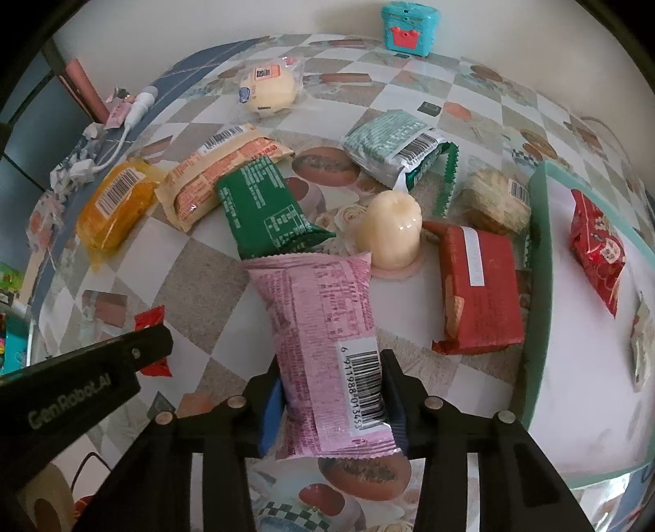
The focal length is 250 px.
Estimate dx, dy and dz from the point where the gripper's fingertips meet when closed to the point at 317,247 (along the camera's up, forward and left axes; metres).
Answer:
(0.061, 0.023, 0.010)

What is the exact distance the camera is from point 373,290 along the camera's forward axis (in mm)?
142

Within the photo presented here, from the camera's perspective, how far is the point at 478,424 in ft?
0.210

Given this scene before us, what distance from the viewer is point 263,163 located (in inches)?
5.74

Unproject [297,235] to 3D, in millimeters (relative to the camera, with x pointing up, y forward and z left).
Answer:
(28, 130, 18)

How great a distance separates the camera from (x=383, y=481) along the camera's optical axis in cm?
10.8

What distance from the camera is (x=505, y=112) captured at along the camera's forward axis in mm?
188

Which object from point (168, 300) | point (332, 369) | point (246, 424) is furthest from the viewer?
point (168, 300)

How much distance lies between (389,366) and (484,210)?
0.357 feet

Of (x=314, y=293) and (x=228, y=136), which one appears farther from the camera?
(x=228, y=136)

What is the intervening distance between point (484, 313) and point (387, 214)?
0.068 m

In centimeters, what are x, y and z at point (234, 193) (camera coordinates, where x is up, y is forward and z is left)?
(6.0, 14.2, 6.1)

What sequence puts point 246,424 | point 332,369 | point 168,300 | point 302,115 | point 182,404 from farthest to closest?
point 302,115 → point 168,300 → point 182,404 → point 332,369 → point 246,424

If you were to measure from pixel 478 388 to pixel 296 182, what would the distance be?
181 mm

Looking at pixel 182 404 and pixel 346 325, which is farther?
pixel 182 404

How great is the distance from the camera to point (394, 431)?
7.9cm

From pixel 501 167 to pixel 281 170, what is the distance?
0.611 feet

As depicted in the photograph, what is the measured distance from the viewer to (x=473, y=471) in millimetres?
103

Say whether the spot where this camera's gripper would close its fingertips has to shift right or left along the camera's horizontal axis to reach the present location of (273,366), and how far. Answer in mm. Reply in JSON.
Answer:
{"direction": "left", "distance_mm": 26}

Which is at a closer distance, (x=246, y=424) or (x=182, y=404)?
(x=246, y=424)

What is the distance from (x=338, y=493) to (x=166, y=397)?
0.405ft

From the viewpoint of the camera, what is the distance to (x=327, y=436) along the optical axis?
8.5 centimetres

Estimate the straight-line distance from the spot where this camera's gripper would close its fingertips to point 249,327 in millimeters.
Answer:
53

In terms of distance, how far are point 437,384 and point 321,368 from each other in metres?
0.072

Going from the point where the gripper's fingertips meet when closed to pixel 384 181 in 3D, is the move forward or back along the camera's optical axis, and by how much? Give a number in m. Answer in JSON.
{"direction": "forward", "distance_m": 0.025}

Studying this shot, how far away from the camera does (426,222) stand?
0.447ft

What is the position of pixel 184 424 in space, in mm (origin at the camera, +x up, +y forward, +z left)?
(-45, 64, 49)
